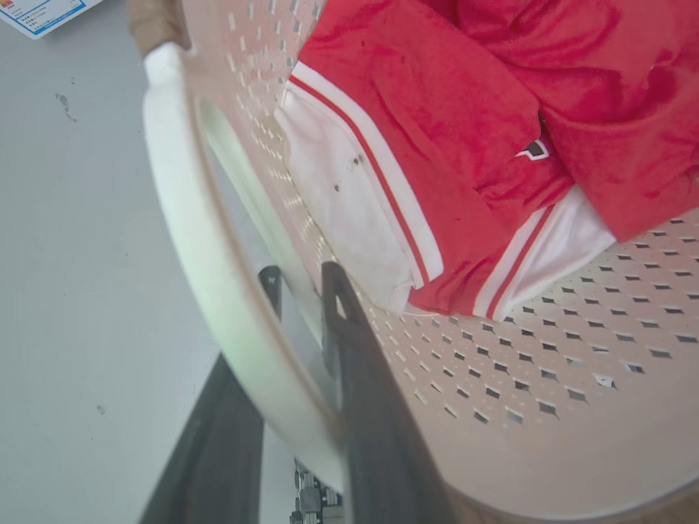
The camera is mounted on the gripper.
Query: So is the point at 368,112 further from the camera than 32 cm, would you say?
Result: No.
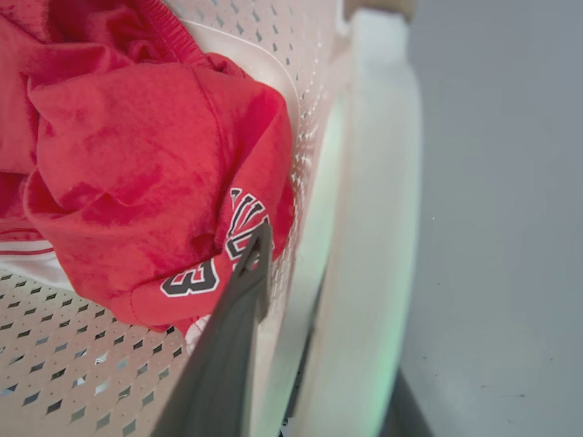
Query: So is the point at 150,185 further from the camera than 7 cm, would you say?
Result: Yes.
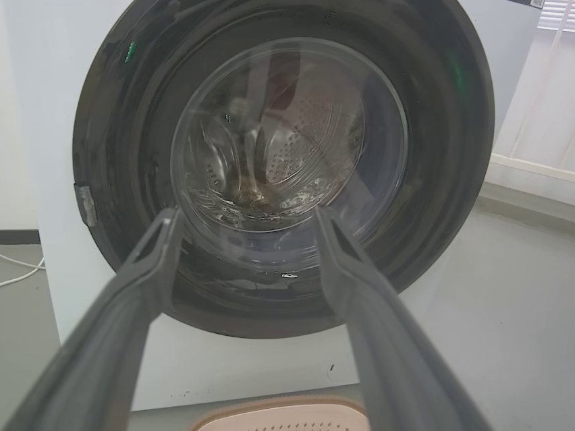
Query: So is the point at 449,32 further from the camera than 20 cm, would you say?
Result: Yes.
